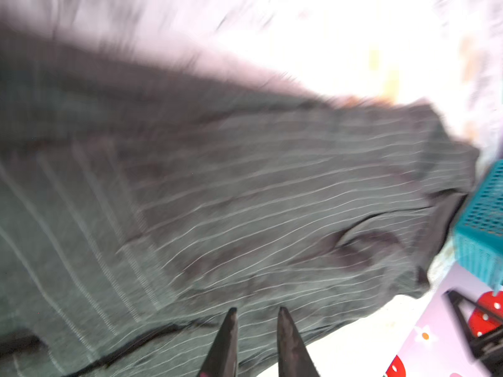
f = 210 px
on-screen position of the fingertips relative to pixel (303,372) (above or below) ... above
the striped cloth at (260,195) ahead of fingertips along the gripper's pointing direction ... 80 mm
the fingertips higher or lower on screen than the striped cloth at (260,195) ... lower
